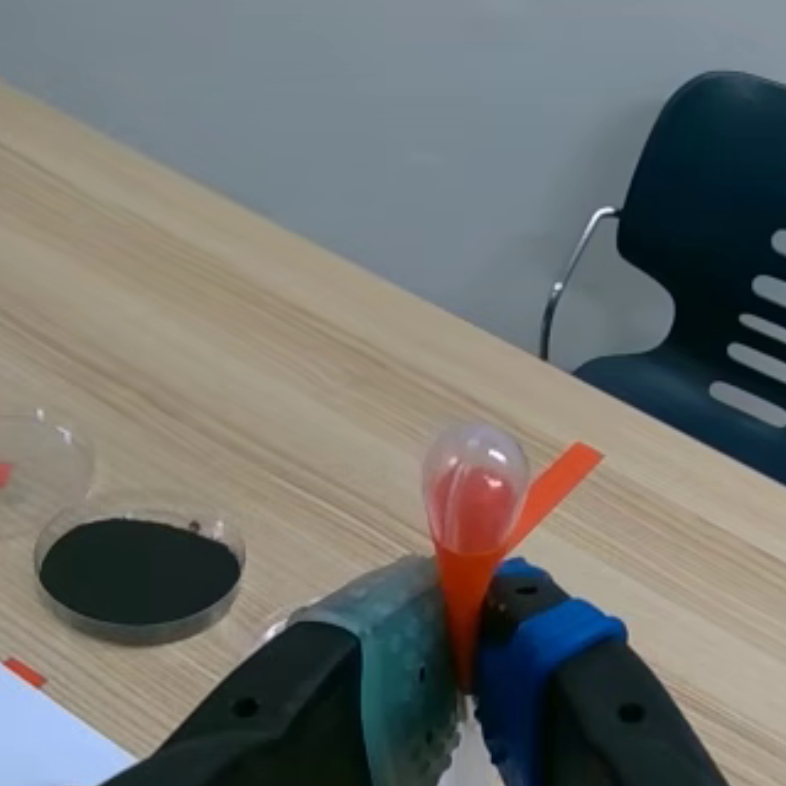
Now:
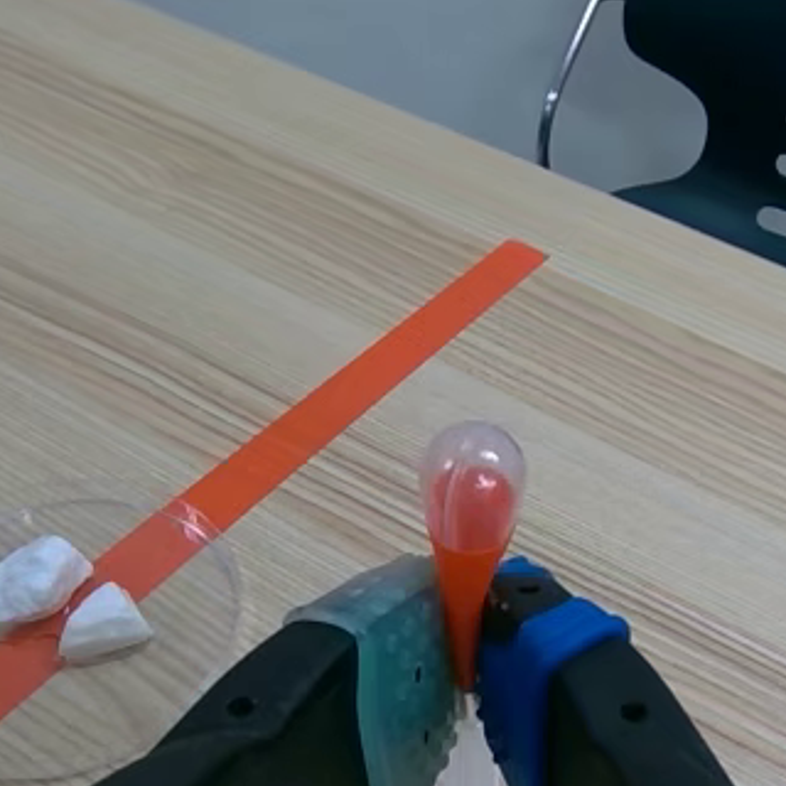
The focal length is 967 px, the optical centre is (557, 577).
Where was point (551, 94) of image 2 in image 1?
[557, 284]
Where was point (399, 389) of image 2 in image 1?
[520, 546]
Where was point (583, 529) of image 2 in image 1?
[642, 644]
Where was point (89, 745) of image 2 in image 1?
hidden
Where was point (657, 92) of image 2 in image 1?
[635, 283]
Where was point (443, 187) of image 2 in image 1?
[530, 400]
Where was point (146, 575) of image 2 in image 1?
hidden
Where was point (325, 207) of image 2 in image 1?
[455, 411]
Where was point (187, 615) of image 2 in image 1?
hidden
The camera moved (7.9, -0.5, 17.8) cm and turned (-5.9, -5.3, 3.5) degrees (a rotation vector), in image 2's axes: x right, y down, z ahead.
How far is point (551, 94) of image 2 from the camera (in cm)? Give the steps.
Match in image 1: (557, 284)
Lens distortion: small
With the camera's turn undone = (557, 284) rotated by (5.9, 5.3, -3.5) degrees = (627, 168)
Parallax in x = 627 − 551 = 76 px
Pixels from centre = 627 − 557 = 70 px
Depth = (focal length × move right − pixels from centre × move ahead) / parallax = (967 × 7.9 − 70 × 17.8) / 76 = (7639.3 − 1246) / 76 = 6393.3 / 76 = 84.1 cm
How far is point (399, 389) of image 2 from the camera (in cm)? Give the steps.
Match in image 1: (520, 546)
Lens distortion: small
With the camera's turn undone = (520, 546) rotated by (5.9, 5.3, -3.5) degrees = (605, 445)
Parallax in x = 605 − 399 = 206 px
Pixels from centre = 605 − 557 = 48 px
Depth = (focal length × move right − pixels from centre × move ahead) / parallax = (967 × 7.9 − 48 × 17.8) / 206 = (7639.3 − 854.4) / 206 = 6784.9 / 206 = 32.9 cm
